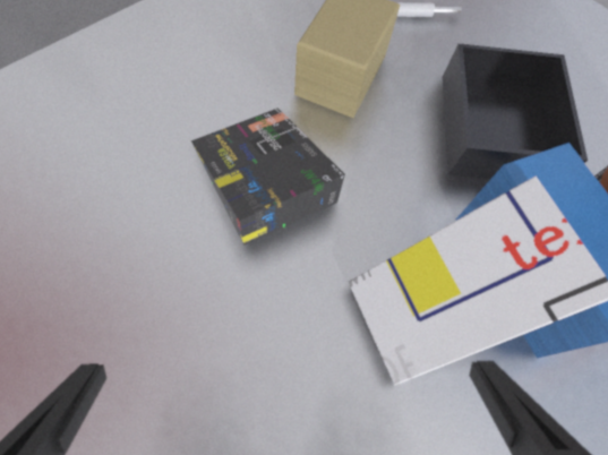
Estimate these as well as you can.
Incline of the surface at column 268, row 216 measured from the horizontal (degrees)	90°
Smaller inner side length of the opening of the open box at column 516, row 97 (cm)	5.1 centimetres
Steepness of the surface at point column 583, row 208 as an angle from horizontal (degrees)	0°
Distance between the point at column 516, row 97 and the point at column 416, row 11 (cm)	8.0 centimetres
